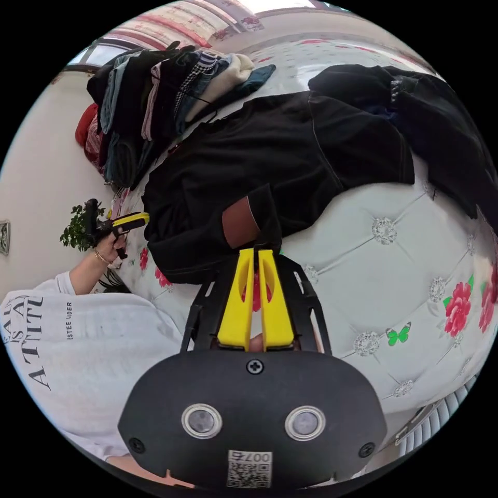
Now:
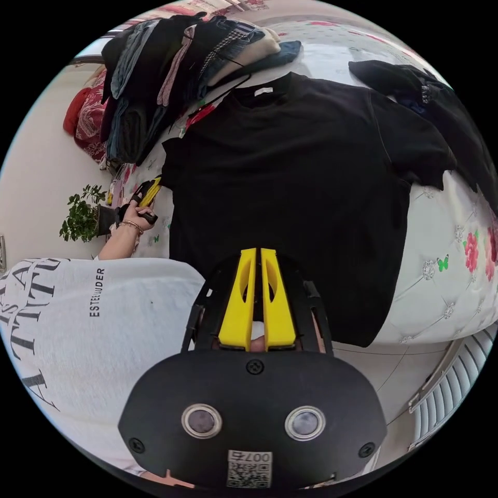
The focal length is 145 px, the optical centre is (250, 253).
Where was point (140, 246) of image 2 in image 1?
[123, 266]
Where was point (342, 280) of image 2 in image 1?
hidden
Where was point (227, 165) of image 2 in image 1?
[174, 208]
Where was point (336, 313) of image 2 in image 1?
hidden
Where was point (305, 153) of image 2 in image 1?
[226, 198]
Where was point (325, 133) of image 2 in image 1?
[250, 172]
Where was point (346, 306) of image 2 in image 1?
hidden
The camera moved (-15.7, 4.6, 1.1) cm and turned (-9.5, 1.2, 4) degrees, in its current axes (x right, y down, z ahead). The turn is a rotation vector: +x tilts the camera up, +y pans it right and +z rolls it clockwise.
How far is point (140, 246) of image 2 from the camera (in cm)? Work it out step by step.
In image 1: (123, 266)
Lens distortion: too large to triangulate
Depth by eye ~ 55.8 cm
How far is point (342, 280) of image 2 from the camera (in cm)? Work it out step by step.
In image 1: hidden, so can't triangulate
Depth by eye ~ 20.6 cm
